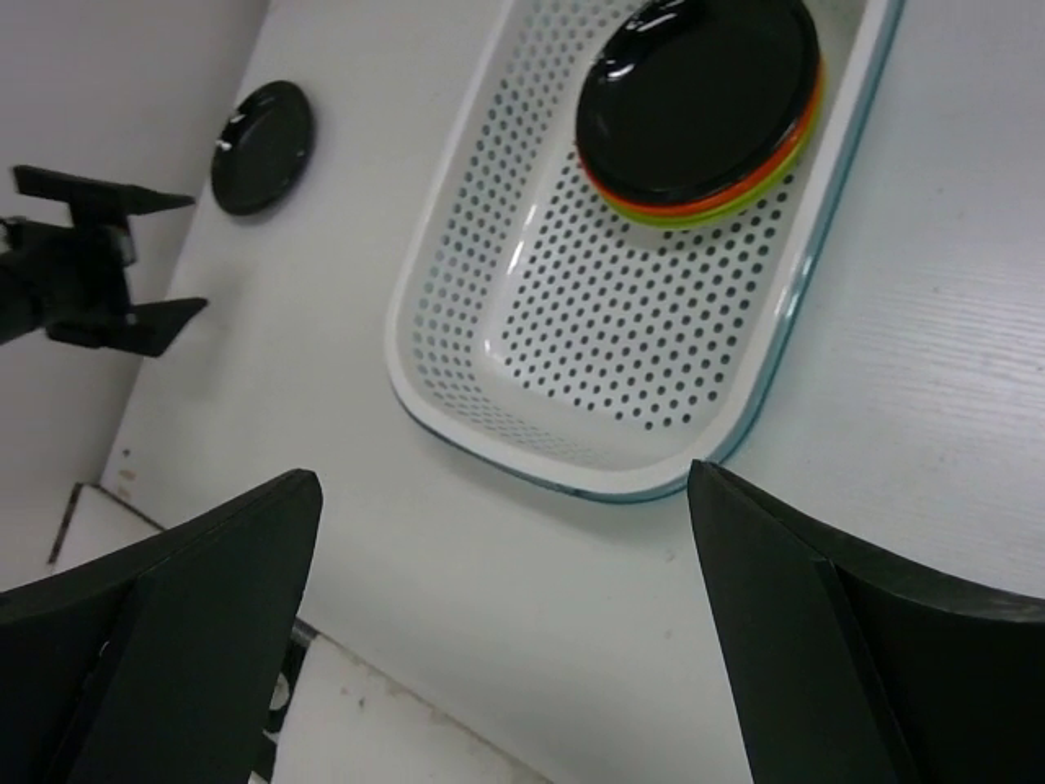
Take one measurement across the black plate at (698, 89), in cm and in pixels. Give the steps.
True size ~ 14.1 cm
Edge pixels: (580, 102), (807, 102)
Size in pixels = 807 - 580 = 227 px
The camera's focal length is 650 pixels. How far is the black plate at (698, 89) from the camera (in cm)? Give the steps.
Distance from the camera = focal length * true size / size in pixels = 650 * 14.1 / 227 = 40.4 cm
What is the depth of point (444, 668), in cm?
45.1
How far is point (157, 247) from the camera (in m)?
0.744
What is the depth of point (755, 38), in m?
0.374
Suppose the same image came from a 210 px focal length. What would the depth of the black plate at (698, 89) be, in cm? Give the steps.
Distance from the camera = focal length * true size / size in pixels = 210 * 14.1 / 227 = 13.0 cm
